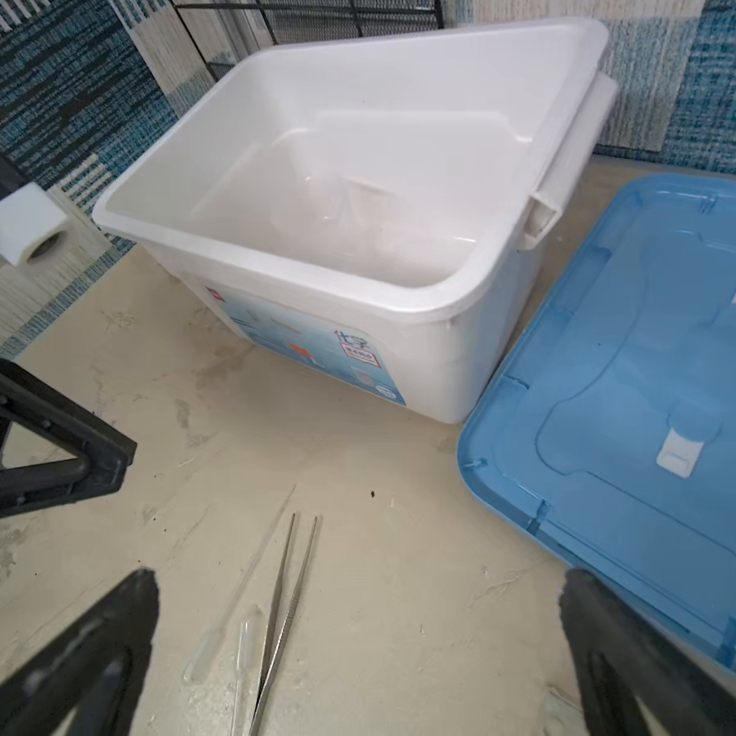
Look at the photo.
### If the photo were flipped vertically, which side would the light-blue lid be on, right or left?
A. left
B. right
B. right

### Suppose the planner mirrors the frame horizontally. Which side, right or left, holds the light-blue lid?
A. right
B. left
B. left

